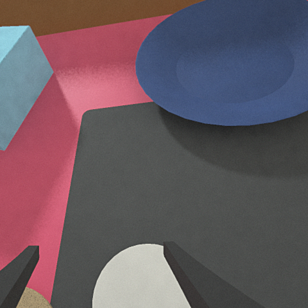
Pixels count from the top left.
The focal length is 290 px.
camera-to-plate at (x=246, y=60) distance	13.8 inches
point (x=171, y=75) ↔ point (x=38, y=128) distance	7.0 inches
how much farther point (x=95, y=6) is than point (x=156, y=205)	11.1 inches
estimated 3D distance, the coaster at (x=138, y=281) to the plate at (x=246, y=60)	10.6 inches
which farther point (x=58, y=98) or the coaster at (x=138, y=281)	point (x=58, y=98)
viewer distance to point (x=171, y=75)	13.9 inches
